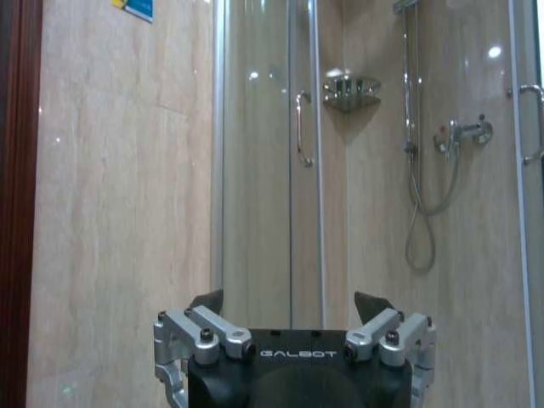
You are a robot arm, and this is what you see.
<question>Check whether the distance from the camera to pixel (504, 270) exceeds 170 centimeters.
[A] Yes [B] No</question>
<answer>[B]</answer>
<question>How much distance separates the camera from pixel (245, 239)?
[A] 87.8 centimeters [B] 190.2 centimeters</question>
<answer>[A]</answer>
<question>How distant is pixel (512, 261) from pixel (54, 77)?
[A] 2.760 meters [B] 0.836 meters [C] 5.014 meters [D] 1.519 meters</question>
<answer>[D]</answer>
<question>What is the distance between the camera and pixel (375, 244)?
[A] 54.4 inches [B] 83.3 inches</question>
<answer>[A]</answer>
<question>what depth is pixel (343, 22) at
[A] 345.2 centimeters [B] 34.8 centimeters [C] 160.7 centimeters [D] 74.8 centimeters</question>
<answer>[C]</answer>
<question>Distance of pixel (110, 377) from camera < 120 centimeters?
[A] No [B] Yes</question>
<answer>[B]</answer>
